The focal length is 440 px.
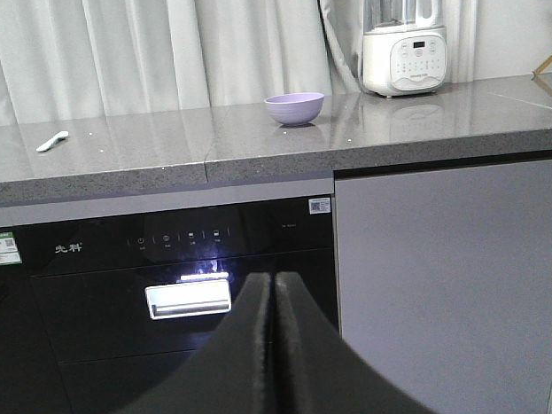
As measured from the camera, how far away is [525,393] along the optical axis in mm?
1019

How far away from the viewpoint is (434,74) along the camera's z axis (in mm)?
1159

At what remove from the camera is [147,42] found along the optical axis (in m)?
1.31

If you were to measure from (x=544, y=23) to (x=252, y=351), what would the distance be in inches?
61.97

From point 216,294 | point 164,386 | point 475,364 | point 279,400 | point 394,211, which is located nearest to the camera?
point 164,386

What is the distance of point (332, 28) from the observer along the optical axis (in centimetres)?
131.0

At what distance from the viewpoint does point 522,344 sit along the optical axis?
3.153ft

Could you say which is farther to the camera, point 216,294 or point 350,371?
point 216,294

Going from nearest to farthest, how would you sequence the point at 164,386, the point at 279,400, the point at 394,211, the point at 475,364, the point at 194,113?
the point at 164,386, the point at 279,400, the point at 394,211, the point at 475,364, the point at 194,113

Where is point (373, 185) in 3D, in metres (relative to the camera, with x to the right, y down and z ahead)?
(0.178, -0.039, 0.814)

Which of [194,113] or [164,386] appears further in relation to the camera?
[194,113]

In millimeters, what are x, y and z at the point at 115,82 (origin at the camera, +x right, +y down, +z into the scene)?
(-488, -381, 1351)

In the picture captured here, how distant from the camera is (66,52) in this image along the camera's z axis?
1.31m

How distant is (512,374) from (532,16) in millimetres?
1007

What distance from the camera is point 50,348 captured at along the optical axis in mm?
934

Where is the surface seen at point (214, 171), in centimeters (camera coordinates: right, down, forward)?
(-10.8, -6.3, 78.4)

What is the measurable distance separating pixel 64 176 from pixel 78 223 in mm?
99

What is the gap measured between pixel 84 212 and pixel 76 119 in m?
0.69

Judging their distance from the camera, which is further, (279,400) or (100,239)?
(100,239)

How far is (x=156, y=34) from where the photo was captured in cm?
131.0

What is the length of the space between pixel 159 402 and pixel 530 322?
1.05m

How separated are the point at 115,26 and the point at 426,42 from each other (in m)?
0.88

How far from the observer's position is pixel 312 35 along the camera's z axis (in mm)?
1314
